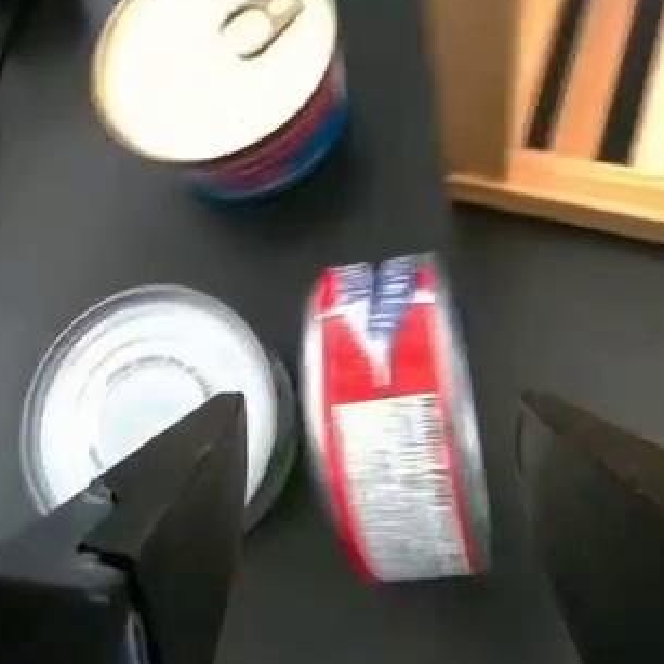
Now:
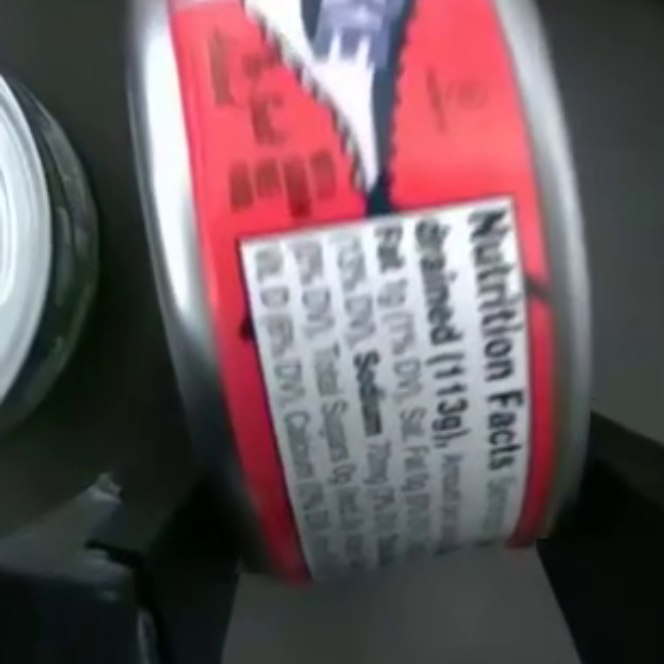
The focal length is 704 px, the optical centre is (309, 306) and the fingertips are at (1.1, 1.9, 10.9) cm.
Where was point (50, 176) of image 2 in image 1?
[275, 384]
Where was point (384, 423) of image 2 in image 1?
[389, 479]
